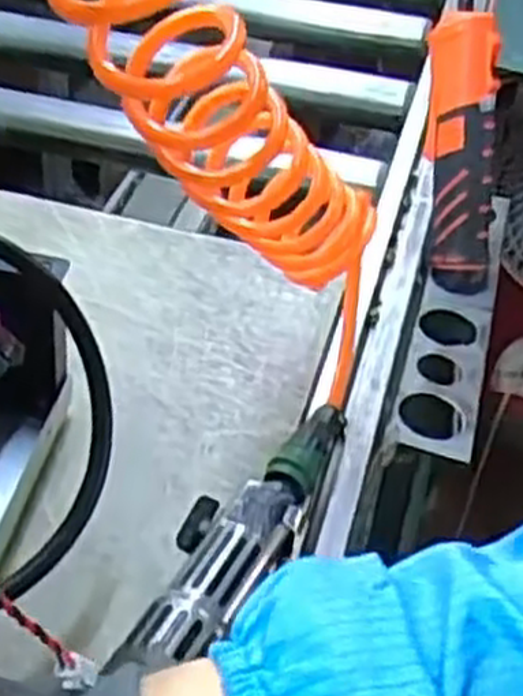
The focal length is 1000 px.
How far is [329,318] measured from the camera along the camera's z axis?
638 millimetres

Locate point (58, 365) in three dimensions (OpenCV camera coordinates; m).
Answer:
(-0.110, 0.009, 0.536)

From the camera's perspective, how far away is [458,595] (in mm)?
331

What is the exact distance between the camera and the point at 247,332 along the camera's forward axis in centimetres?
63.4

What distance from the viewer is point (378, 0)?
1.10 metres

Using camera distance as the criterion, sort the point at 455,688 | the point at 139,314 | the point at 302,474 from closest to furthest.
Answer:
the point at 455,688 < the point at 302,474 < the point at 139,314

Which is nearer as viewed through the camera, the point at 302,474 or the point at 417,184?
the point at 302,474

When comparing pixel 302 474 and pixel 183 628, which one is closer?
pixel 183 628

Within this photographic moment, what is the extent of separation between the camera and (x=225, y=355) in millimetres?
617

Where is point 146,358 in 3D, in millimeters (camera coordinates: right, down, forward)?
(-70, 6, 608)

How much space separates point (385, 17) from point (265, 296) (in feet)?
1.56

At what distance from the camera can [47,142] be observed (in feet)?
2.81

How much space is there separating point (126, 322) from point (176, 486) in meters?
0.13

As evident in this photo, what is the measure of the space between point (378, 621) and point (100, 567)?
0.21 m

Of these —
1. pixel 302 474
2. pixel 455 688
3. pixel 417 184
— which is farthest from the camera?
pixel 417 184

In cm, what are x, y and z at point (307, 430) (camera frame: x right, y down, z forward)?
(2.4, 4.3, 53.1)

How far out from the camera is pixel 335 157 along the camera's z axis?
2.638ft

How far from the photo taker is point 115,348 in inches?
23.99

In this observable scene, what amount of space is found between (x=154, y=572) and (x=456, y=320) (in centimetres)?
31.3

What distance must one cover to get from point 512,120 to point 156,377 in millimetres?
581

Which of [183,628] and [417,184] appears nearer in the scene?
[183,628]

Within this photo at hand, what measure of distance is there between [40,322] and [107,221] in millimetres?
196

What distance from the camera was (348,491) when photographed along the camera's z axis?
0.56 metres
